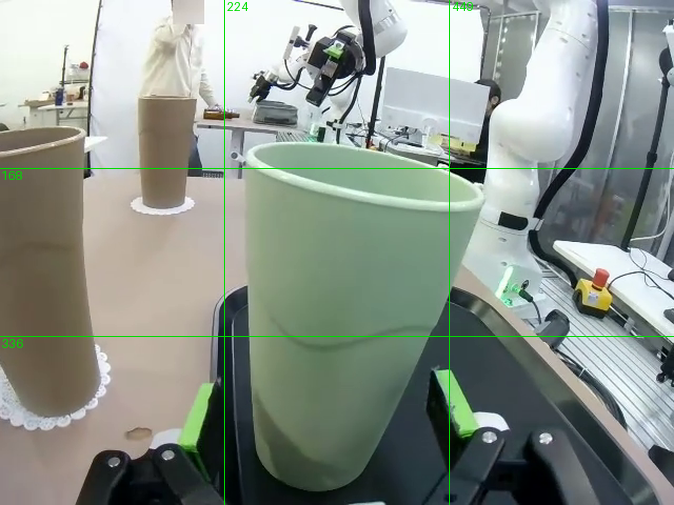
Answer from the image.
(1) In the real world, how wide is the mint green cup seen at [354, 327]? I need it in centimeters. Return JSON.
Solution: {"estimate_cm": 7}
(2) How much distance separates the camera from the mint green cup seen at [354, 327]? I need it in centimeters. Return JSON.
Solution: {"estimate_cm": 11}
